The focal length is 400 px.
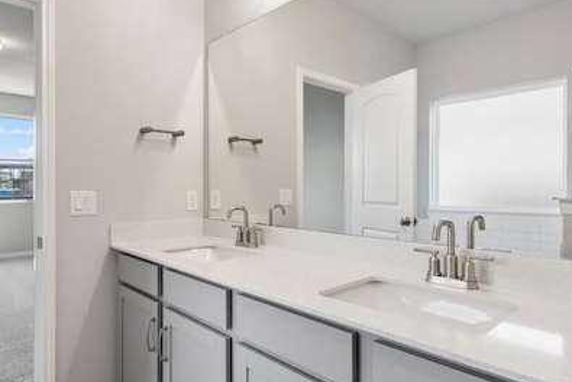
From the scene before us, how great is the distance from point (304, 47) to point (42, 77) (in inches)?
48.9

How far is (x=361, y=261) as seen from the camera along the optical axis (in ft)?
5.39

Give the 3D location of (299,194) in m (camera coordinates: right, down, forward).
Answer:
(0.06, 0.02, 1.97)

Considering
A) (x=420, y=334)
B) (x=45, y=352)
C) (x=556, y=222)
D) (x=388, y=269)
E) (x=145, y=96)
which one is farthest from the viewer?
(x=145, y=96)

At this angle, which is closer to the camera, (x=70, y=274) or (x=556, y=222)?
(x=556, y=222)

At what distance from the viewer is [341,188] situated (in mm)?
1798

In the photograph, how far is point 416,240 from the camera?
148 cm

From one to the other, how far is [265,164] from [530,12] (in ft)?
4.34

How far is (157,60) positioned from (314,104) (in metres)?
1.00

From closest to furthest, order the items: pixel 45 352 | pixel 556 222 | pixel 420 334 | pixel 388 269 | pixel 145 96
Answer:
pixel 420 334, pixel 556 222, pixel 388 269, pixel 45 352, pixel 145 96

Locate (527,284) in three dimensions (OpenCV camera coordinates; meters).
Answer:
(0.70, 0.27, 1.22)

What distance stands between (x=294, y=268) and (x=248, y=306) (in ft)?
1.06

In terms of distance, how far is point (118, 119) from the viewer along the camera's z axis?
2089 millimetres

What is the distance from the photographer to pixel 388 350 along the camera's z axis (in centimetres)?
92

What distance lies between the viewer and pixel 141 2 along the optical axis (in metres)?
2.18

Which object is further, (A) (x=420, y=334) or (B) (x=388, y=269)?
(B) (x=388, y=269)

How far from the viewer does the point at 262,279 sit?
4.38 feet

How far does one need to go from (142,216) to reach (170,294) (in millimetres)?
702

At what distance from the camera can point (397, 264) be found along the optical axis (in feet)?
4.98

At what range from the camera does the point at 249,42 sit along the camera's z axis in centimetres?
220

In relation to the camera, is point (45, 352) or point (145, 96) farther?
point (145, 96)

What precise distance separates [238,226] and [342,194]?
2.19ft

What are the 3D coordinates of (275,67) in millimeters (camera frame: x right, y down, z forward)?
(-58, -649, 2103)
